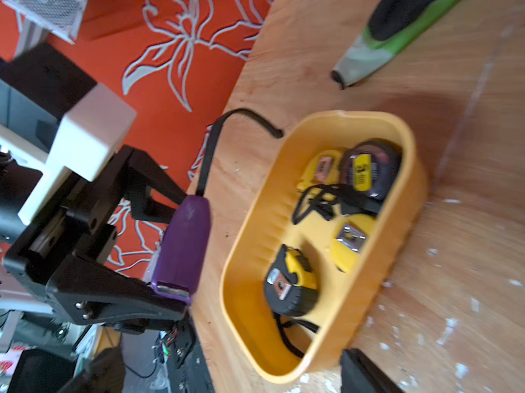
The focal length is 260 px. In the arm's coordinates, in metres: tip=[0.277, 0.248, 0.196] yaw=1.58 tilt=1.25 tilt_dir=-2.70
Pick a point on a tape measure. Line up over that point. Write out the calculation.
Tape measure: at (290, 286)
Spot straight below the gripper: (433, 382)
Error right in the image: about -0.095 m
Error up in the image: about 0.086 m
Image right, in the arm's axes = (cos(yaw), sin(yaw)) = (cos(1.58), sin(1.58)) = (-0.009, 1.000)
Image up, in the arm's axes = (-sin(yaw), cos(yaw)) = (-1.000, -0.009)
Move = error right * image right + error up * image up = -0.095 * (-0.009, 1.000) + 0.086 * (-1.000, -0.009) = (-0.085, -0.096) m
Target = tip + move = (0.277, 0.248) + (-0.085, -0.096) = (0.192, 0.152) m
Length of the move = sqrt((-0.085)^2 + (-0.096)^2) = 0.128 m
Lined up before the move (within 0.02 m)? 0.128 >= 0.02, so no
